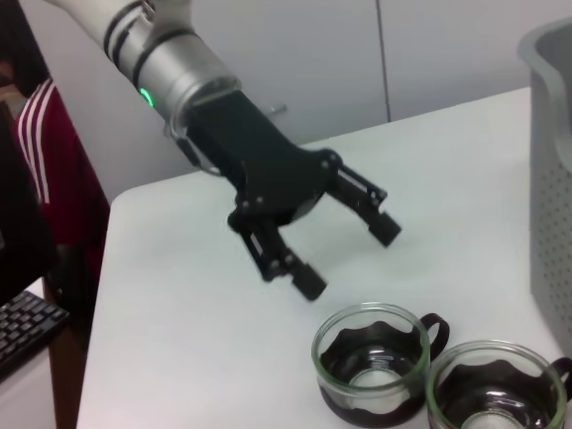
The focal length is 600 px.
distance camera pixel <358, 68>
729 millimeters.
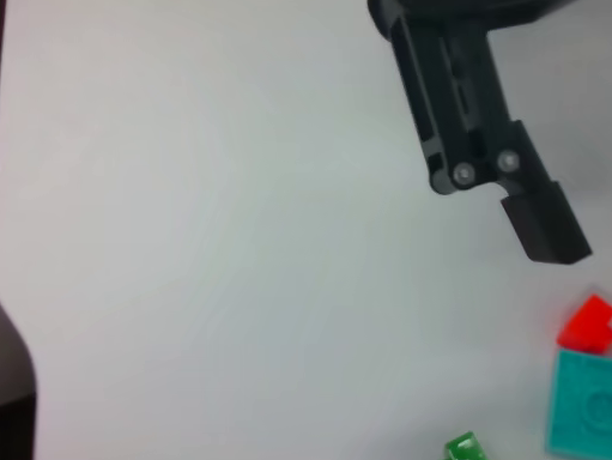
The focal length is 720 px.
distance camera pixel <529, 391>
233 millimeters.
